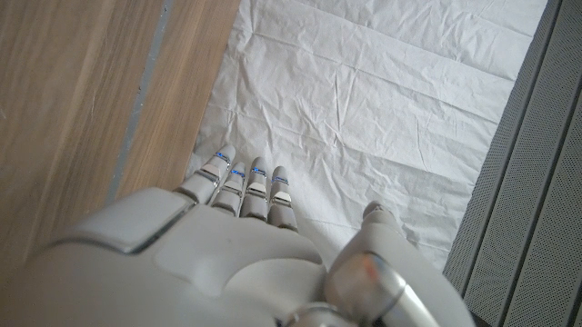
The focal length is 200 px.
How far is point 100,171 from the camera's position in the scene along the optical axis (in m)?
0.252

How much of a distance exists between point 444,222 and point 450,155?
0.194 m

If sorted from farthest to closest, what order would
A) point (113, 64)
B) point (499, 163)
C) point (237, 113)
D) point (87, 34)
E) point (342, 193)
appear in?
1. point (499, 163)
2. point (342, 193)
3. point (237, 113)
4. point (113, 64)
5. point (87, 34)

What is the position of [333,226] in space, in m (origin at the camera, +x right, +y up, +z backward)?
(0.131, -0.153, -0.573)

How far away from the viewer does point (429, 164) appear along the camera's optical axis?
60.2 cm

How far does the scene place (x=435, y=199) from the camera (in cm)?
62.1

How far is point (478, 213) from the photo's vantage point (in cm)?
122.6

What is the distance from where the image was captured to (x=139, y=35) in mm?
244

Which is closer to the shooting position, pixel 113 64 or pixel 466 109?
pixel 113 64

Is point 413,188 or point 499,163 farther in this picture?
point 499,163

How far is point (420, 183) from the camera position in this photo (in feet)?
1.994

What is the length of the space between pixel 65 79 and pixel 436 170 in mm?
780

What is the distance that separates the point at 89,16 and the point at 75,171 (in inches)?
5.65

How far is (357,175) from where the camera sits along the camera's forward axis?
580mm

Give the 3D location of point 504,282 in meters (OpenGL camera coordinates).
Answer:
(1.113, -0.544, -1.034)

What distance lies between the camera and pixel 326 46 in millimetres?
547

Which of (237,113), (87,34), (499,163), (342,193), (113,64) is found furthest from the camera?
(499,163)

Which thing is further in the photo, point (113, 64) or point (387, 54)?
point (387, 54)

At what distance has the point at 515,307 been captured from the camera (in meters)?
0.973

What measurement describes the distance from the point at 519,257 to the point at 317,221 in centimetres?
119.9

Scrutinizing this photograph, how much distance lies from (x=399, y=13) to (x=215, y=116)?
1.871 ft

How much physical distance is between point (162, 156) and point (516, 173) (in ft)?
5.555

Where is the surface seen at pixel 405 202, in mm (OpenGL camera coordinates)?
(360, -95, -615)
